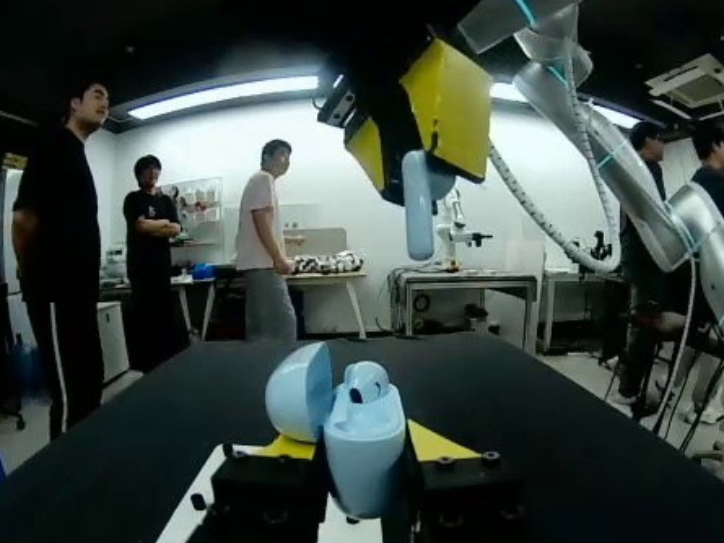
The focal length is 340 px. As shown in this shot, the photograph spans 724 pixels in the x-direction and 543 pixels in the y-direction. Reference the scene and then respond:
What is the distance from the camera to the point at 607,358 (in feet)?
7.536

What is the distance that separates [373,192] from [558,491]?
3045 millimetres

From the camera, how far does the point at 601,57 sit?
8.224ft

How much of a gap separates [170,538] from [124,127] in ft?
14.451

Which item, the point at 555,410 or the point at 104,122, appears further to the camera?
the point at 104,122

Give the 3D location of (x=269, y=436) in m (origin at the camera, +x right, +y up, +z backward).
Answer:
(-0.102, -0.178, -0.334)

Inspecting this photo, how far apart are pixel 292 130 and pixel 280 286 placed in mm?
1876

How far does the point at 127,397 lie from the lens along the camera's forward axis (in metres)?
0.400

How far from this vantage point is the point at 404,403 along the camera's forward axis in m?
0.415

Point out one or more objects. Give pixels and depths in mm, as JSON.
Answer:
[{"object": "light blue earbud case", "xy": [365, 452], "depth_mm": 79}, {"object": "small light blue earbud", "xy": [417, 207], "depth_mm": 89}]

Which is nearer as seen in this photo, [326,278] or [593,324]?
[326,278]

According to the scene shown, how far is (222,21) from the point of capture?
2.453 meters

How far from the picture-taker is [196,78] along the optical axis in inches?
105.64

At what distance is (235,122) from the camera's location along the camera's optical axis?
3.103 metres

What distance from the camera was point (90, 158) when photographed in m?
2.701

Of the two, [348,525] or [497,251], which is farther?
[497,251]

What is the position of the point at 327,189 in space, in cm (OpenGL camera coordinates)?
(-31.6, 76.2, -311.2)

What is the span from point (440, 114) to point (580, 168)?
396.9cm
